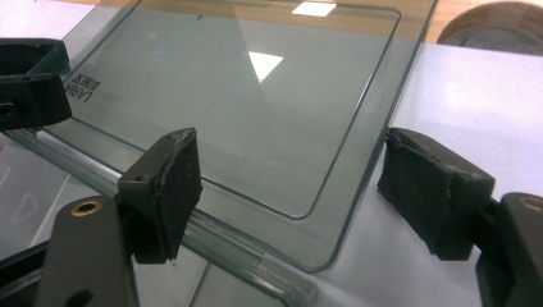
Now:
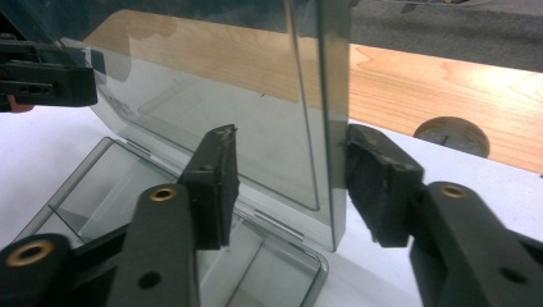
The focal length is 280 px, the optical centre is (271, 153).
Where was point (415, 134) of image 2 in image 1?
[440, 41]
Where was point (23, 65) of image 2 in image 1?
moved
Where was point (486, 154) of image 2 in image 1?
out of view
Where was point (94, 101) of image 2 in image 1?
moved
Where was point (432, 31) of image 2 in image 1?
out of view
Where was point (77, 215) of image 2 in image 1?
out of view
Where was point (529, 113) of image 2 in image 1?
out of view
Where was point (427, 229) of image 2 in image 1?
on the gripper
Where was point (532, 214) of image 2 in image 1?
out of view
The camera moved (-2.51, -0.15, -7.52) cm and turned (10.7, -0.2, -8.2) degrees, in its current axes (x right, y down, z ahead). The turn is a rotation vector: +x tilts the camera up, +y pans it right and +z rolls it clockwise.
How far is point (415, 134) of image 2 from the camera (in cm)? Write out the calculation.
Same point in image 1: (440, 41)
Lens distortion: small
Corrected for the turn = (440, 41) rotated by (-10.7, 0.2, 8.2) degrees = (443, 121)
Parallax in x = 443 − 415 = 28 px
Pixels from centre = 443 − 271 = 172 px
Depth = (focal length × move right − pixels from centre × move ahead) / parallax = (280 × (-2.51) − 172 × (-7.52)) / 28 = (-702.8 − (-1293.44)) / 28 = 590.64 / 28 = 21.1 cm
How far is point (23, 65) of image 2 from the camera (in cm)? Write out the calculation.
Same point in image 1: it moved, so can't triangulate
Depth ≈ 14.8 cm
